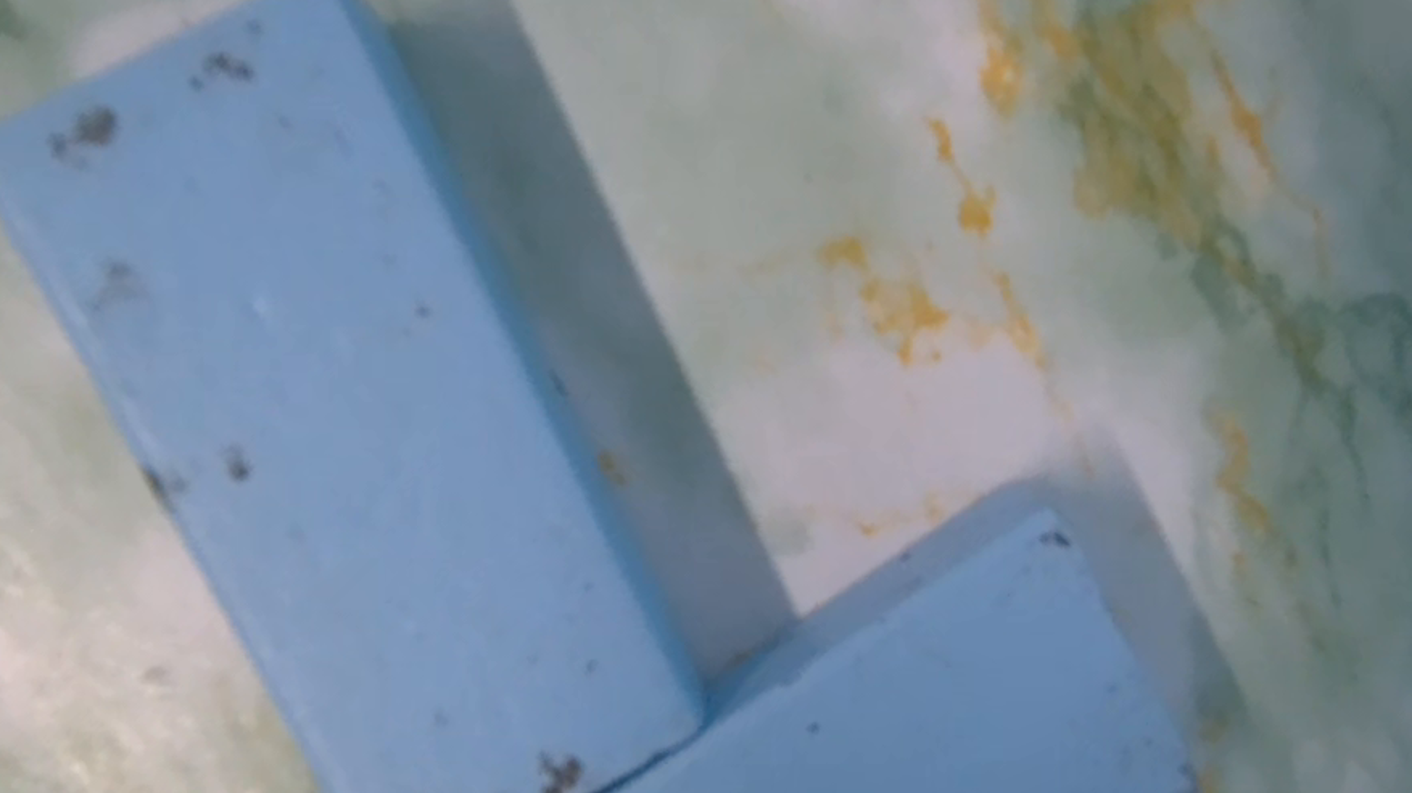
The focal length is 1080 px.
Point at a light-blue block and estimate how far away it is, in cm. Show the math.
Location: (224, 200)
Opposite edges: (176, 522), (528, 338)
Size in pixels = √((528 − 176)² + (522 − 338)²) = 397 px
Actual size ≈ 2.9 cm
Depth = focal length × actual size / size in pixels = 1080 × 2.9 / 397 = 7.9 cm
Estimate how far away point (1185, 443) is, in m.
0.106
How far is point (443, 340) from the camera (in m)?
0.083
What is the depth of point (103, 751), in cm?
9.7
